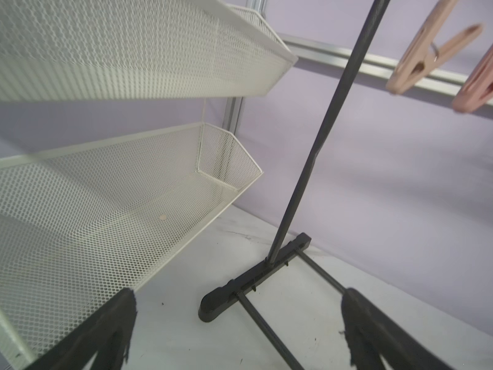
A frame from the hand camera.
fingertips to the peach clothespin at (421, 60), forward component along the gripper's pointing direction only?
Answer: 11.7 cm.
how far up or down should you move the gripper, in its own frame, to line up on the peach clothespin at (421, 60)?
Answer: 9.4 cm up.
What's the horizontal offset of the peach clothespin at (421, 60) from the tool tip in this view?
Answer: 13.7 cm to the right.
